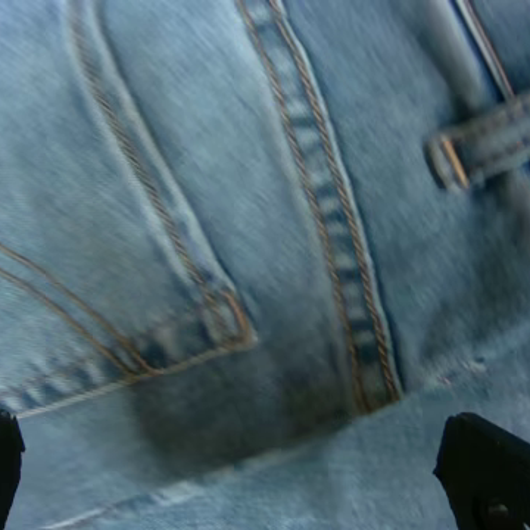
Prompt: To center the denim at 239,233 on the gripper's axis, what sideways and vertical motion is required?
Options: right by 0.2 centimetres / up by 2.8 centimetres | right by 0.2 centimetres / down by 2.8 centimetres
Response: right by 0.2 centimetres / up by 2.8 centimetres

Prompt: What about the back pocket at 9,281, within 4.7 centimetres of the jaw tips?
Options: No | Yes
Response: No

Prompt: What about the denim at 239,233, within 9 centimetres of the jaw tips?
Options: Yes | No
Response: Yes

